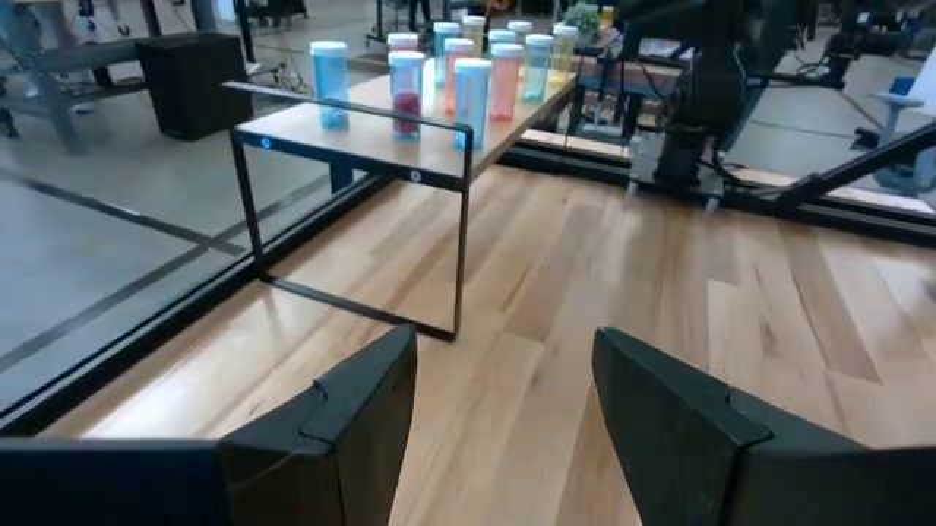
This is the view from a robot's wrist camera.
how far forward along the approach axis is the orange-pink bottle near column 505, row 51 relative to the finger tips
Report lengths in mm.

343

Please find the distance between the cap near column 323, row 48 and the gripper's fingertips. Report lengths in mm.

319

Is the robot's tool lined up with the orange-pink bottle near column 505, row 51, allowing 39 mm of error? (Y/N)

N

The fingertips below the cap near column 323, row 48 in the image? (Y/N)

Y

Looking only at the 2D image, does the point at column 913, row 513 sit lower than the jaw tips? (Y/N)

Y

